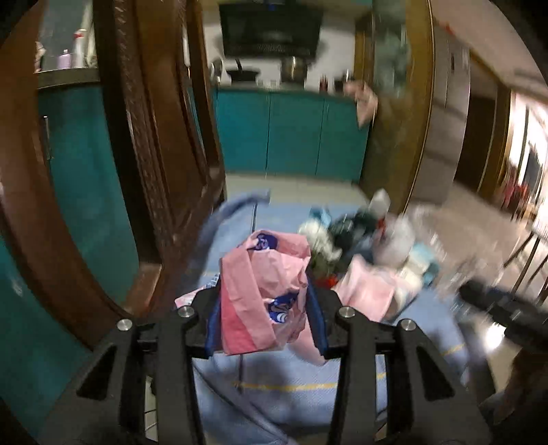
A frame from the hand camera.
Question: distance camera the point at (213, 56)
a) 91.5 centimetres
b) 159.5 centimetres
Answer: b)

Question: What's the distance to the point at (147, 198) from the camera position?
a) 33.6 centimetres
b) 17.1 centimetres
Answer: b)

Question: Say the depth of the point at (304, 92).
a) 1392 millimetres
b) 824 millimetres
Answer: a)

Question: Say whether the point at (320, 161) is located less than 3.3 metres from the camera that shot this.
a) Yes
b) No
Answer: a)

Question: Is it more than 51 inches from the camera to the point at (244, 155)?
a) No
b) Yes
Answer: b)

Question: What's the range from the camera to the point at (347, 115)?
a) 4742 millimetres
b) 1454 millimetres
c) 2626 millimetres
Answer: b)

